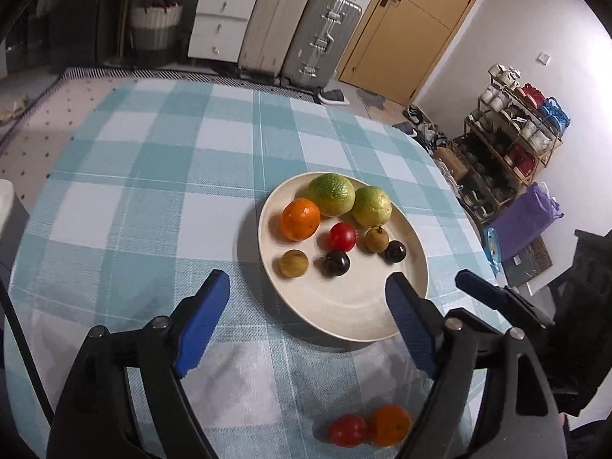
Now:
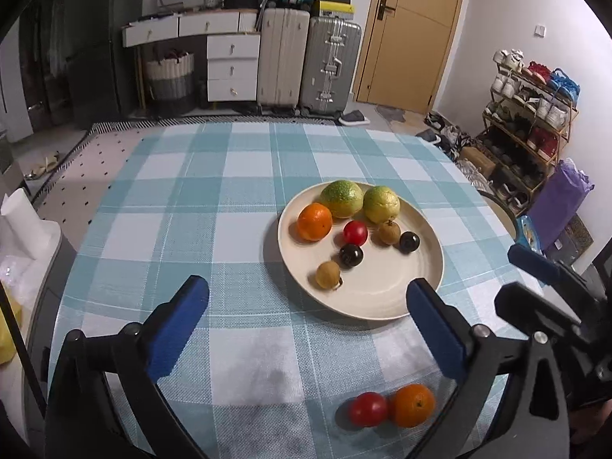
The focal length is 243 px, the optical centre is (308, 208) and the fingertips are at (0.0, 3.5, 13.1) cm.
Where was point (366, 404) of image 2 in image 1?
[347, 427]
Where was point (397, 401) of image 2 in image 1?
[378, 426]
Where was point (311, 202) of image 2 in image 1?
[297, 195]
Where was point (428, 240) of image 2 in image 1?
[413, 251]
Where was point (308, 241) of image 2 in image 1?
[290, 240]
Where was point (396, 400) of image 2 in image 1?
[376, 422]
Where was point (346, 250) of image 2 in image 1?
[332, 257]
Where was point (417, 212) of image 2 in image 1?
[405, 219]
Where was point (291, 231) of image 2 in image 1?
[271, 226]
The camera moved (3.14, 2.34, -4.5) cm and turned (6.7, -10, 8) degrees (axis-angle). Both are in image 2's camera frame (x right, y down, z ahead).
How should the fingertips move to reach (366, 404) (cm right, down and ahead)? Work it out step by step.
In image 1: (347, 427)
Lens distortion: too large to triangulate
Depth by eye ~ 14.6 cm
Right of the camera ~ 4.8 cm
Down from the camera ~ 16.0 cm
From the fingertips = (right, down, depth) - fingertips = (4.8, 16.0, 14.6) - (0.0, 3.5, 13.1) = (4.8, 12.5, 1.5) cm
Between the fingers? no
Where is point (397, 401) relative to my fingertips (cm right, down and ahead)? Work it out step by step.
In image 1: (378, 426)
Lens distortion: too large to triangulate
Depth by eye ~ 15.3 cm
Right of the camera ~ 7.9 cm
Down from the camera ~ 17.0 cm
From the fingertips = (right, down, depth) - fingertips = (7.9, 17.0, 15.3) - (0.0, 3.5, 13.1) = (7.9, 13.5, 2.2) cm
Between the fingers? no
